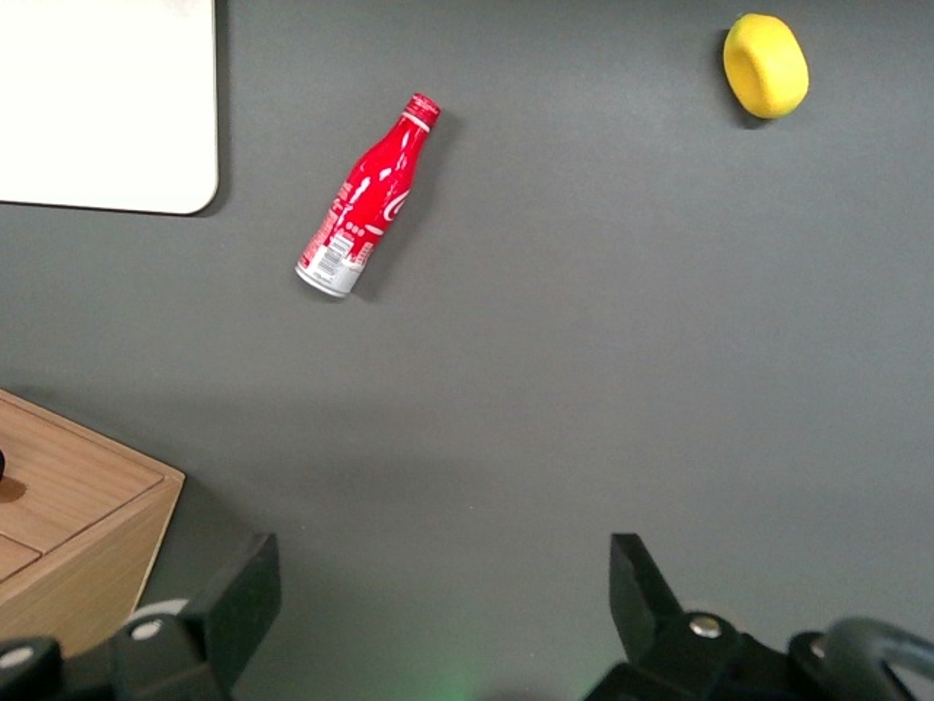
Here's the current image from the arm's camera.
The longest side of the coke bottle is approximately 0.190m.
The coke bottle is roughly 0.051m across.
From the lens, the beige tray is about 0.516m away.
